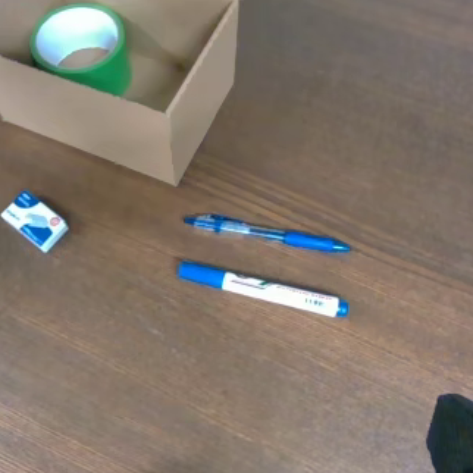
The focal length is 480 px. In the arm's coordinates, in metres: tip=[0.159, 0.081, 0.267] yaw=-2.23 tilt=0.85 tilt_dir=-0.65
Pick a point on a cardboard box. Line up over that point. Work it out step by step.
Cardboard box: pixel (141, 130)
Spot straight below the gripper: (208, 443)
Error right in the image ~ -0.054 m
Error up in the image ~ 0.224 m
Image right, in the arm's axes = (cos(yaw), sin(yaw)) = (cos(-2.23), sin(-2.23)) = (-0.612, -0.790)
Image up, in the arm's axes = (-sin(yaw), cos(yaw)) = (0.790, -0.612)
Move = error right * image right + error up * image up = -0.054 * (-0.612, -0.790) + 0.224 * (0.790, -0.612) = (0.210, -0.094) m
Goal = tip + move = (0.159, 0.081) + (0.210, -0.094) = (0.369, -0.013) m
Distance to move = sqrt(0.210**2 + (-0.094)**2) = 0.230 m
Lined up to begin with (within 0.02 m)? 0.230 >= 0.02, so no
